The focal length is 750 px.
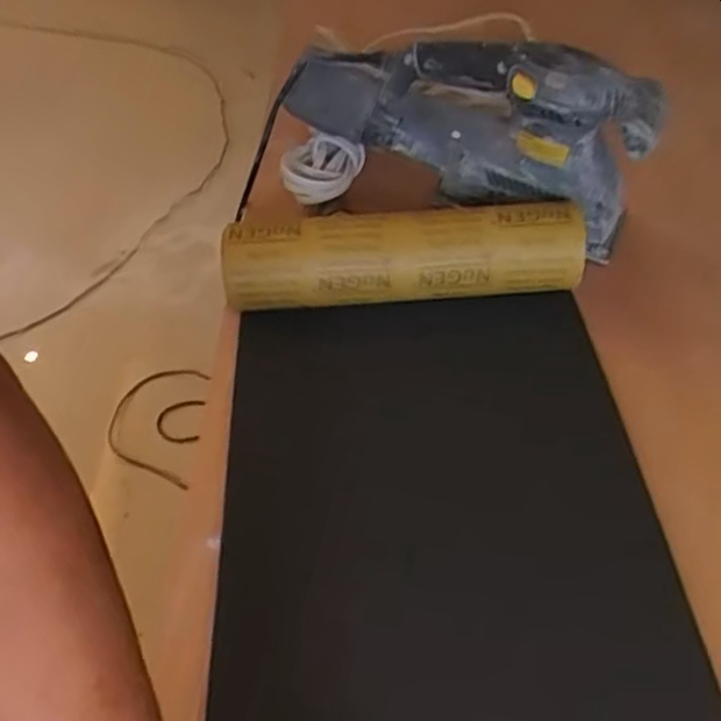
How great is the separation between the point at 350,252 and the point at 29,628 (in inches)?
16.94

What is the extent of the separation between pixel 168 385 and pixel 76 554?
1.39 meters

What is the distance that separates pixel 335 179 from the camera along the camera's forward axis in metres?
0.72

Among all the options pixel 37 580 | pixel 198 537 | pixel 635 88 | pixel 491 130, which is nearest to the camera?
pixel 37 580

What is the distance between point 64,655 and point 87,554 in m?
0.04

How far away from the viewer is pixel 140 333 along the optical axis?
177.8cm

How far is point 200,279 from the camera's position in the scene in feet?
5.79

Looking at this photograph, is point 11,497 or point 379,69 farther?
point 379,69

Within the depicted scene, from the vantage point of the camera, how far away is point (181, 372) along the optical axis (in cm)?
162.5

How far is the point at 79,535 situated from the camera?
0.921 feet

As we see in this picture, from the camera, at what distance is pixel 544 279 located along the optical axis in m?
0.64

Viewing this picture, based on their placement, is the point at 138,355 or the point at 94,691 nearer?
the point at 94,691

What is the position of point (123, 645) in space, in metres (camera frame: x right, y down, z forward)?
(-0.092, 0.110, 0.291)

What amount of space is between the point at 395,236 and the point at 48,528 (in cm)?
42.6

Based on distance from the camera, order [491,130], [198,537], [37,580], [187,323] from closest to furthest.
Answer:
[37,580], [491,130], [198,537], [187,323]

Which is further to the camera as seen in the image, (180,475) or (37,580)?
(180,475)

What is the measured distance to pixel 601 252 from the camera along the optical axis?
0.68 m

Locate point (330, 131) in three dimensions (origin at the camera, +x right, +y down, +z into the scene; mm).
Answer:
(-29, -226, 744)

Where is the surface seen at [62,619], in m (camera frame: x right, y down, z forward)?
(-0.105, 0.091, 0.265)

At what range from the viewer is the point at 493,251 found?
62.9cm

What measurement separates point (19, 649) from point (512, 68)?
0.55m

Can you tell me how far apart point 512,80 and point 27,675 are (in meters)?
0.54

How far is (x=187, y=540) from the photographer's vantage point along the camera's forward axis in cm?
145.8
